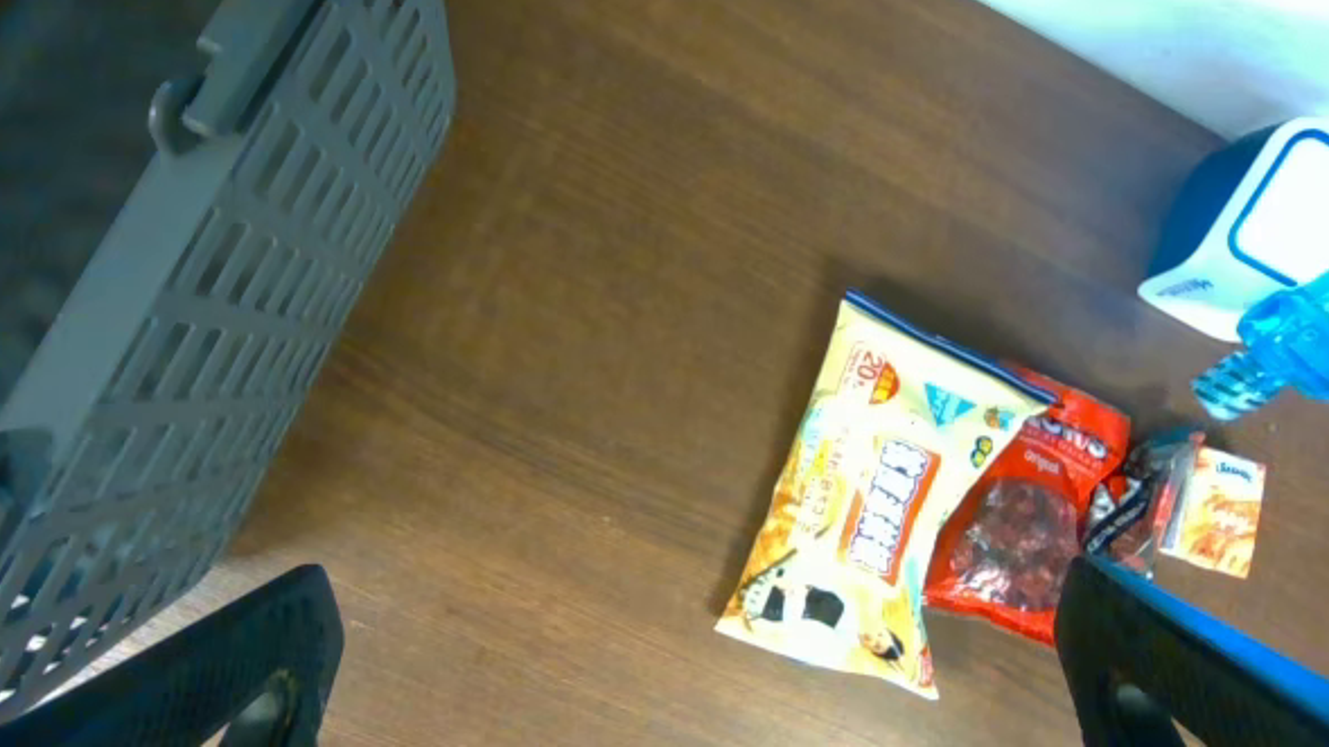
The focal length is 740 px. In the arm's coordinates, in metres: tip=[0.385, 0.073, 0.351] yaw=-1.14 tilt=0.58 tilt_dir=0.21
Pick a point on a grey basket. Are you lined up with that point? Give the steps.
Grey basket: pixel (143, 411)
Where the gripper would land: (619, 462)
Offset right in the image ~ -0.160 m
Offset up in the image ~ 0.026 m
Image right, in the arm's axes = (cos(yaw), sin(yaw)) = (cos(-1.14), sin(-1.14)) = (0.418, -0.909)
Image up, in the arm's axes = (-sin(yaw), cos(yaw)) = (0.909, 0.418)
Move = offset right * image right + offset up * image up = -0.160 * (0.418, -0.909) + 0.026 * (0.909, 0.418) = (-0.043, 0.156) m
New position = tip + move = (0.385, 0.073) + (-0.043, 0.156) = (0.342, 0.229) m
Length of the move = sqrt((-0.043)**2 + 0.156**2) = 0.162 m
Lined up (within 0.02 m)? 0.162 >= 0.02, so no
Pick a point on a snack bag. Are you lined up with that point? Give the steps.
Snack bag: pixel (919, 409)
Where the gripper would land: (619, 462)
Offset right in the image ~ 0.174 m
Offset up in the image ~ 0.033 m
Image right, in the arm's axes = (cos(yaw), sin(yaw)) = (cos(-1.14), sin(-1.14)) = (0.418, -0.909)
Image up, in the arm's axes = (-sin(yaw), cos(yaw)) = (0.909, 0.418)
Move = offset right * image right + offset up * image up = 0.174 * (0.418, -0.909) + 0.033 * (0.909, 0.418) = (0.103, -0.144) m
New position = tip + move = (0.385, 0.073) + (0.103, -0.144) = (0.488, -0.071) m
Length of the move = sqrt(0.103**2 + (-0.144)**2) = 0.177 m
Lined up (within 0.02 m)? 0.177 >= 0.02, so no
